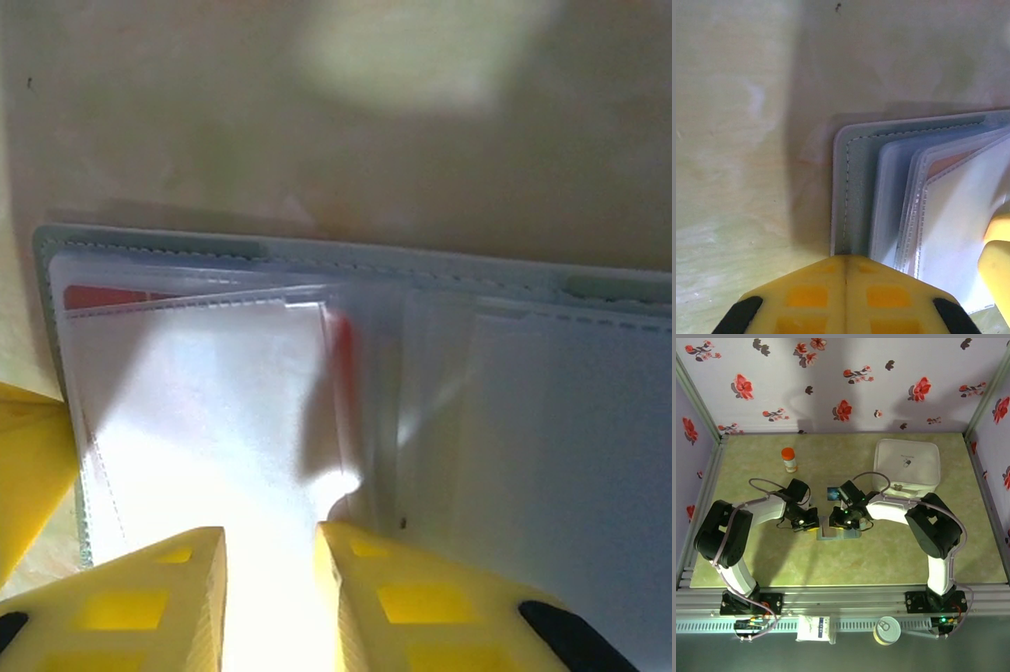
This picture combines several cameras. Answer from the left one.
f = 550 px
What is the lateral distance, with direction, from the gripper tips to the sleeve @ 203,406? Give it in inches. Probably 0.5 inches to the left.
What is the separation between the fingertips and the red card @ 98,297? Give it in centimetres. roughly 5.4 centimetres
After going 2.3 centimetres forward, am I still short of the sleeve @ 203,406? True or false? False.
